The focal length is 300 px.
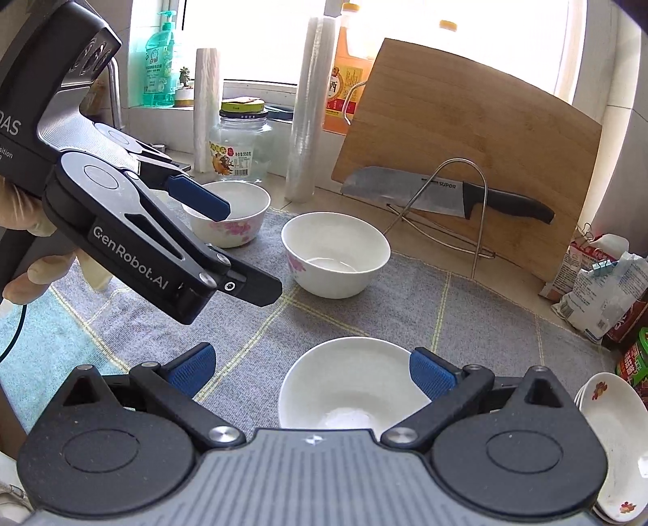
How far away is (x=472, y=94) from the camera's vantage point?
314 millimetres

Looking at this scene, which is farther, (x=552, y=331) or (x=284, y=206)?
(x=284, y=206)

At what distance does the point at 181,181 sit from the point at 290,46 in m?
0.57

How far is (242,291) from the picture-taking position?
150 millimetres

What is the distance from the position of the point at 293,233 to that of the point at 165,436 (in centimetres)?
28.5

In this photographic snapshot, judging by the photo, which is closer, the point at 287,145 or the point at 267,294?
the point at 267,294

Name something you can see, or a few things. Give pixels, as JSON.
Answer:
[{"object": "plates", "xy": [611, 437]}]

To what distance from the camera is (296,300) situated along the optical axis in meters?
0.31

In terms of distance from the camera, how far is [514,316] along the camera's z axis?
1.087ft

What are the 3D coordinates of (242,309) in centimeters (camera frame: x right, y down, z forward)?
(-6.9, 3.1, 28.7)

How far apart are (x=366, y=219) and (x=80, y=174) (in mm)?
426

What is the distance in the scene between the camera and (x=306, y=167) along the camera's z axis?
1.469 ft

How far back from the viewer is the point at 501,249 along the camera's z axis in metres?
0.34

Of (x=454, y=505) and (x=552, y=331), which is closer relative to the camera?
(x=454, y=505)

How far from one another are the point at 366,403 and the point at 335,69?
1.580 feet

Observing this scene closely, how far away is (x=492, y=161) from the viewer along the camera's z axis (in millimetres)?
325

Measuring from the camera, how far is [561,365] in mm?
269

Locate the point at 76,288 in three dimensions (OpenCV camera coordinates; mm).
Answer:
(-273, 13, 268)
